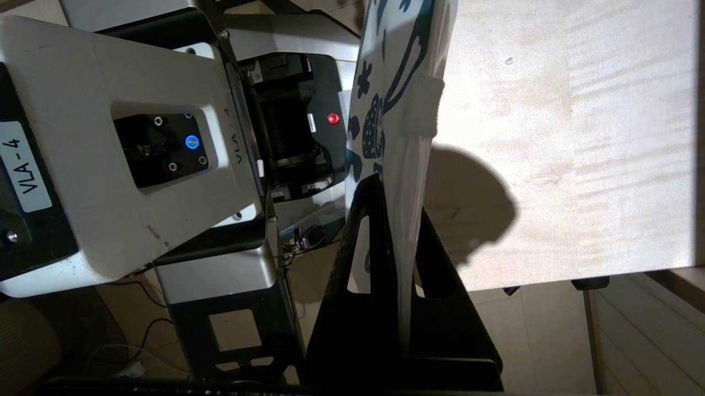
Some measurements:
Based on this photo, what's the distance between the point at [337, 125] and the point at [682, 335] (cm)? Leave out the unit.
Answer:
79.0
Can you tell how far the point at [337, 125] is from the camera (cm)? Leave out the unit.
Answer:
80.0
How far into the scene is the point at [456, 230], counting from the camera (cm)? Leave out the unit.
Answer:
28.5
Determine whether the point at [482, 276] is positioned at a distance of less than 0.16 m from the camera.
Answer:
No.
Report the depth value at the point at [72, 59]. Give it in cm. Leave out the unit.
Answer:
19.3
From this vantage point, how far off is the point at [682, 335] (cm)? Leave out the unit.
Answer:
65.8
